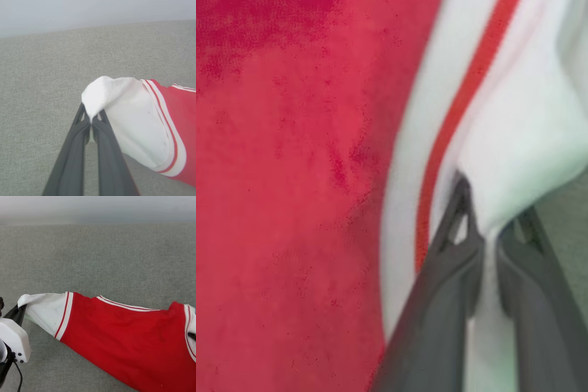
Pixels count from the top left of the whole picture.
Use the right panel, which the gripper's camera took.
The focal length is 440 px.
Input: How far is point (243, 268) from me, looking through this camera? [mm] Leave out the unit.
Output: 134
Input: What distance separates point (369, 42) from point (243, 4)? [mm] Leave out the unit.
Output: 42
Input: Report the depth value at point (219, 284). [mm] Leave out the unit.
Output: 139
